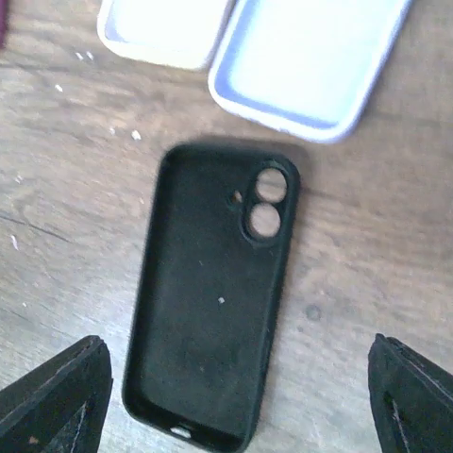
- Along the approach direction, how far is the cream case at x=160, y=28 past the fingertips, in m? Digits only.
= 0.161
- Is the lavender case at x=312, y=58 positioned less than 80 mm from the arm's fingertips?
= no
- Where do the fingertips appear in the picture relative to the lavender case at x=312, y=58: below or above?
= below
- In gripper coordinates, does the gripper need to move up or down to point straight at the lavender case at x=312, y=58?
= up
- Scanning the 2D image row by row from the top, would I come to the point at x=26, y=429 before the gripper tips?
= no
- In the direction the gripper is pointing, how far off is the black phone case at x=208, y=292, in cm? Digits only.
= 8.8
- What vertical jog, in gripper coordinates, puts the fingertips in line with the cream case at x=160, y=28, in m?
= 0.085 up
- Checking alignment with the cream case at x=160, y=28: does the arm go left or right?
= left
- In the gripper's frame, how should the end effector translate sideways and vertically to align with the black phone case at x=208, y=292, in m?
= 0.016 left and 0.041 down
